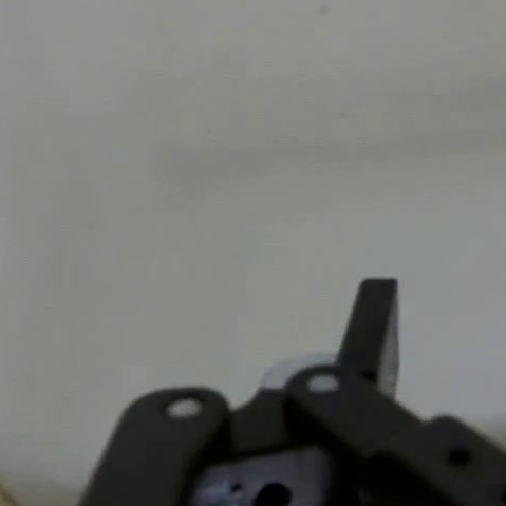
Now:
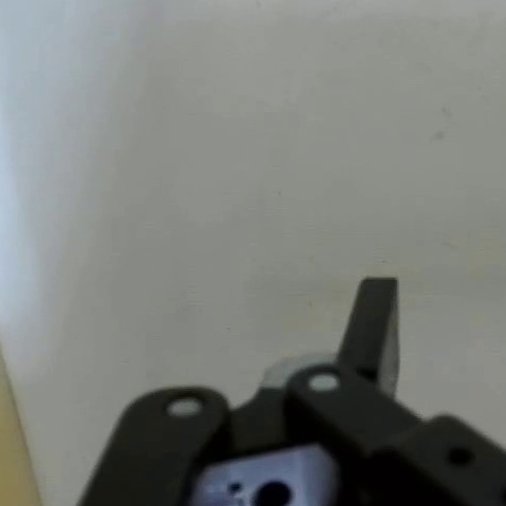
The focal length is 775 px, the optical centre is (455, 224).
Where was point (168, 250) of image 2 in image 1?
[63, 135]
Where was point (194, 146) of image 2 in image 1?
[69, 33]
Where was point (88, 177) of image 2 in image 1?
out of view
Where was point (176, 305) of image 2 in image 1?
[83, 185]
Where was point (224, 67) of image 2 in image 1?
out of view
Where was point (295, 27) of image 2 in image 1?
out of view
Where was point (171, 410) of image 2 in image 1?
on the gripper
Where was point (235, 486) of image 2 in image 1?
on the gripper
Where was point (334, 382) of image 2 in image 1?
on the gripper
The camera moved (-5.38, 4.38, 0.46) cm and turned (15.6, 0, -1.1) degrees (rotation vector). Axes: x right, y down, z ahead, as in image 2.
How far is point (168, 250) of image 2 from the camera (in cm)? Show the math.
Match in image 1: (63, 135)
Lens distortion: small
Without the rotation = (63, 135) rotated by (-15.6, 0, 1.1) degrees = (61, 340)
Shift in x = 61 − 168 = -107 px
Pixels from centre = 61 − 455 = -394 px
Depth = (focal length × move right − pixels from centre × move ahead) ÷ shift = (775 × (-5.38) − (-394) × 0.46) ÷ (-107) = (-4169.5 − (-181.24)) ÷ (-107) = -3988.26 ÷ (-107) = 37.3 cm
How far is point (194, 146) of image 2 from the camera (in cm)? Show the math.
Match in image 1: (69, 33)
Lens distortion: small
Without the rotation = (69, 33) rotated by (-15.6, 0, 1.1) degrees = (82, 241)
Shift in x = 82 − 194 = -112 px
Pixels from centre = 82 − 455 = -373 px
Depth = (focal length × move right − pixels from centre × move ahead) ÷ shift = (775 × (-5.38) − (-373) × 0.46) ÷ (-112) = (-4169.5 − (-171.58)) ÷ (-112) = -3997.92 ÷ (-112) = 35.7 cm
